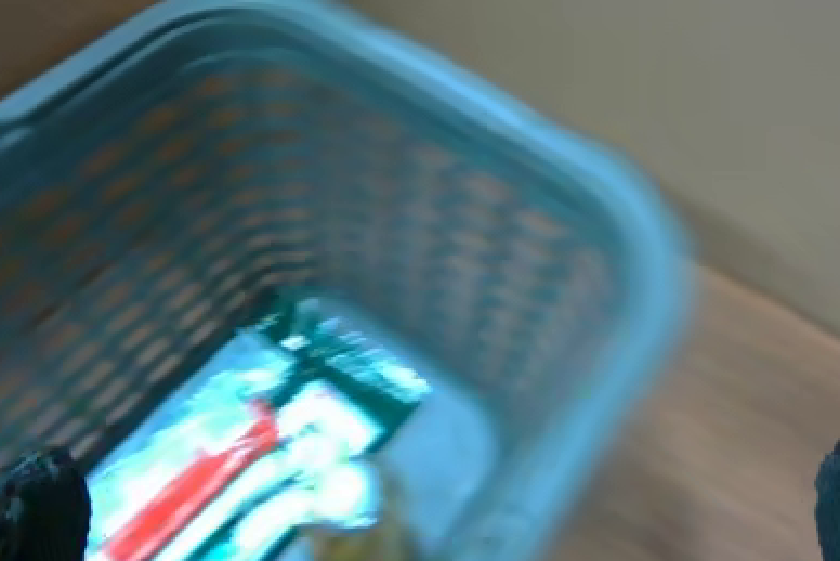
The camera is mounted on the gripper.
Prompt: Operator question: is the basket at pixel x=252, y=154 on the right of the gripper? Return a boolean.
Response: False

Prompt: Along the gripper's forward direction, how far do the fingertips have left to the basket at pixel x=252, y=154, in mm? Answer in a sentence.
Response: The along-axis distance from the fingertips to the basket at pixel x=252, y=154 works out to 326 mm.

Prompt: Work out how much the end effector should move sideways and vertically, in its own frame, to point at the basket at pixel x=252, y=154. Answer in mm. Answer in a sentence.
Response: To line the gripper up with the basket at pixel x=252, y=154 in its own frame, it should move 120 mm left and 69 mm down.

